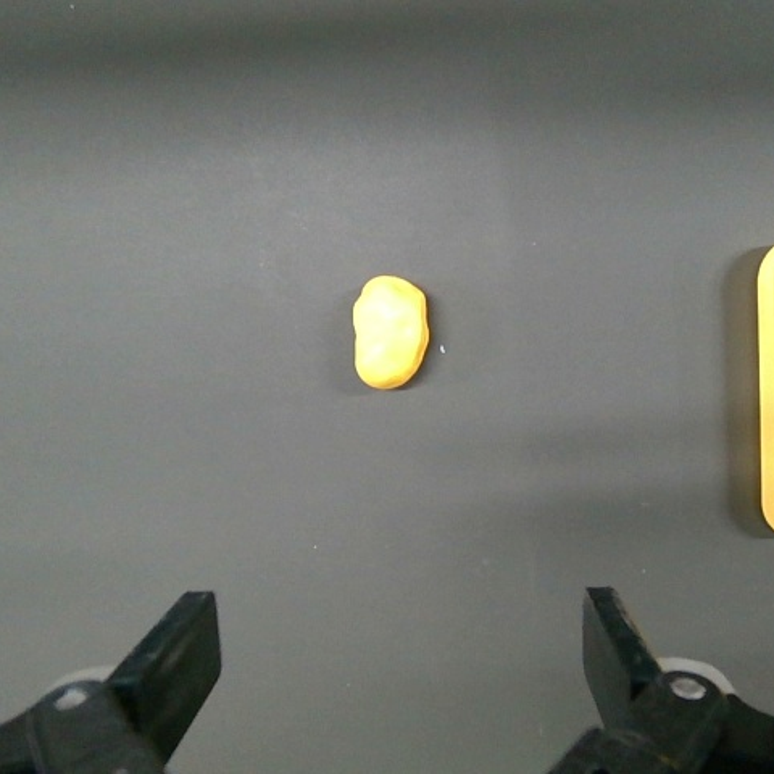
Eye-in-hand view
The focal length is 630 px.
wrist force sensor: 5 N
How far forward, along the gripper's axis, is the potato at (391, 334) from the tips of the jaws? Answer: 34.3 centimetres
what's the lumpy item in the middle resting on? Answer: The lumpy yellow item is resting on a plain grey surface.
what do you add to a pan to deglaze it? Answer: A liquid such as wine or stock
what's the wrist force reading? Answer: 5 N
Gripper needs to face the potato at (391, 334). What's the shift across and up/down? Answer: left by 3.1 centimetres; up by 8.0 centimetres
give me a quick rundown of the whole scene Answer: A small, lumpy yellow object sits near the middle of a mostly bare grey surface. Part of another yellow object with rounded corners shows at the right edge. Two black gripper fingers are open at the bottom corners.
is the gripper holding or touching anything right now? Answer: No, nothing.
